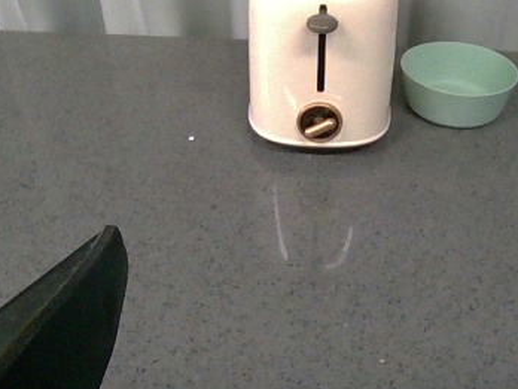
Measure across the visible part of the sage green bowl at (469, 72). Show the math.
Actual size: about 11.4 cm
Edge pixels: (405, 84), (514, 84)
Size in pixels = 514 - 405 = 109 px
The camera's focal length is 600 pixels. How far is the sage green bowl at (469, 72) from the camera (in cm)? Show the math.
Depth = focal length * actual size / size in pixels = 600 * 11.4 / 109 = 62.8 cm
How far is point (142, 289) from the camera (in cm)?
41.3
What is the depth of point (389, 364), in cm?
36.3
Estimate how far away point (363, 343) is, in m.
0.377
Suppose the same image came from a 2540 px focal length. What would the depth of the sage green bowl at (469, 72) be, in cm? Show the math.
Depth = focal length * actual size / size in pixels = 2540 * 11.4 / 109 = 265.7 cm
